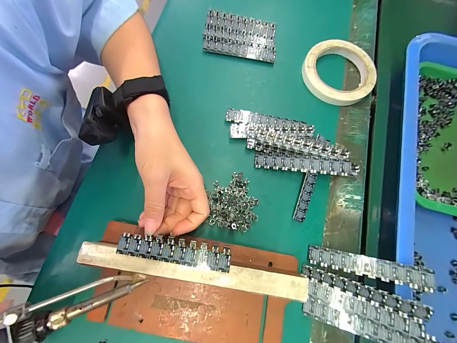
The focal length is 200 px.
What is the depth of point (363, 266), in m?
0.203
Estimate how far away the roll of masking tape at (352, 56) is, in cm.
29.3
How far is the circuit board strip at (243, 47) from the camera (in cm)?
29.5
